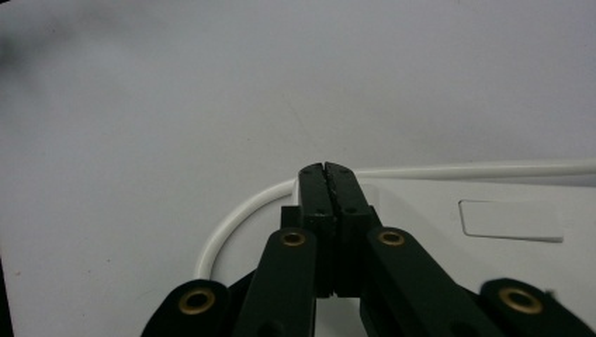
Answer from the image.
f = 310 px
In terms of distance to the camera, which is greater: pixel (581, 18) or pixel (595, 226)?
Pixel (581, 18)
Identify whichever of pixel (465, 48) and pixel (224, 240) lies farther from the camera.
Pixel (465, 48)
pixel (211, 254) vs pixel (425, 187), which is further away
Pixel (211, 254)
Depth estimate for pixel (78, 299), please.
136mm
